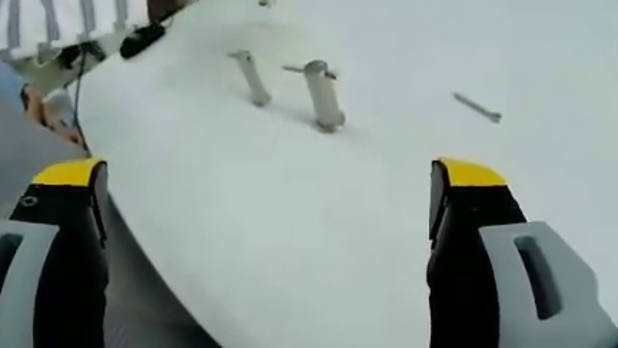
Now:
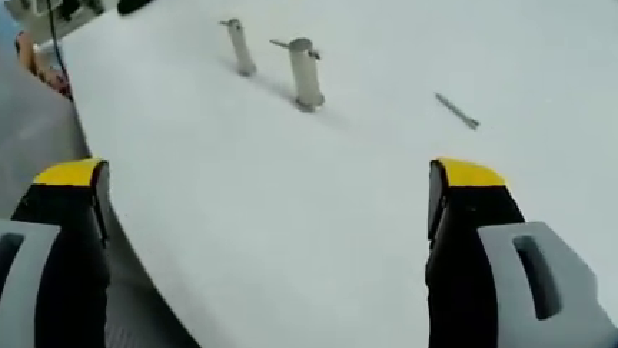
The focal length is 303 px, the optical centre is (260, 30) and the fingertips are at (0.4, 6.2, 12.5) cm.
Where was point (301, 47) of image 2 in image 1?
[316, 70]
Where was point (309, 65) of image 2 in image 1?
[326, 86]
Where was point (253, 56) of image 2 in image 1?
[266, 85]
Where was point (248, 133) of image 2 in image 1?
[272, 162]
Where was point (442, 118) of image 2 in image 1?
[462, 115]
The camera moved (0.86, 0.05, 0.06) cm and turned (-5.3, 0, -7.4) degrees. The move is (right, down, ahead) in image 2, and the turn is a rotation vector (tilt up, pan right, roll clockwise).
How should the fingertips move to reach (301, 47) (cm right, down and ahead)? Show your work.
Match in image 1: (316, 70)
Lens distortion: too large to triangulate
Depth by eye: about 23.0 cm
Right of the camera = (x - centre x) * depth / focal length = (301 - 260) * 23.0 / 303 = 3.1 cm
Down from the camera = (y - centre y) * depth / focal length = (47 - 30) * 23.0 / 303 = 1.3 cm
From the fingertips = (right, down, depth) - fingertips = (3.1, 1.3, 23.0) - (0.4, 6.2, 12.5) = (2.7, -4.9, 10.5) cm
Would closing now pinch that exact spot? no
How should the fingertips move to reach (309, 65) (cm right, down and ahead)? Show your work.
Match in image 1: (326, 86)
Lens distortion: too large to triangulate
Depth by eye: about 23.3 cm
Right of the camera = (x - centre x) * depth / focal length = (309 - 260) * 23.3 / 303 = 3.8 cm
Down from the camera = (y - centre y) * depth / focal length = (65 - 30) * 23.3 / 303 = 2.7 cm
From the fingertips = (right, down, depth) - fingertips = (3.8, 2.7, 23.3) - (0.4, 6.2, 12.5) = (3.4, -3.5, 10.8) cm
Would closing now pinch that exact spot? no
